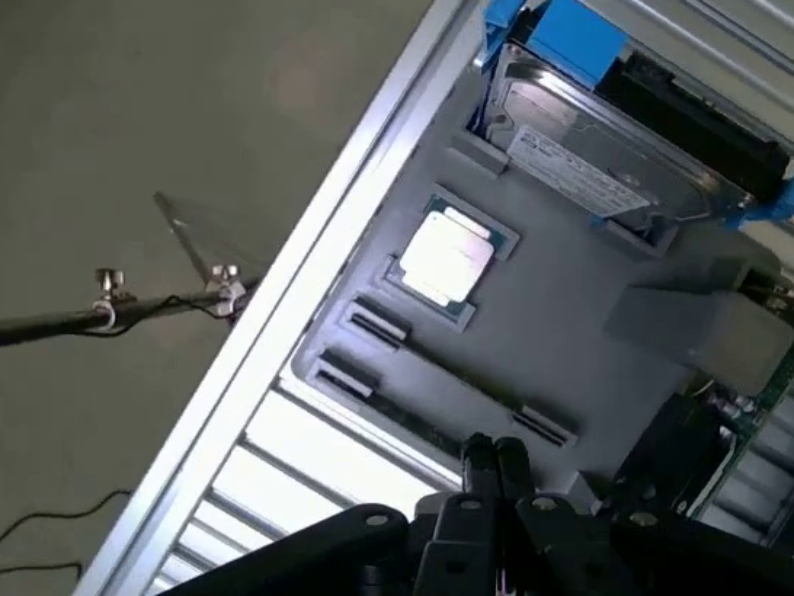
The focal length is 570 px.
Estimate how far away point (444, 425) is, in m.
0.331
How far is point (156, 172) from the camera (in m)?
1.173
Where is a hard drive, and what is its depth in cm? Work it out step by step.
Pixel: (612, 160)
Edges: (495, 74), (739, 210)
Span in pixels = √((739 - 495)² + (210 - 74)²) = 279 px
Actual span ≈ 9.8 cm
Depth = focal length × actual span / span in pixels = 570 × 9.8 / 279 = 20.0 cm
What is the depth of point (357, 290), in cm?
32.8
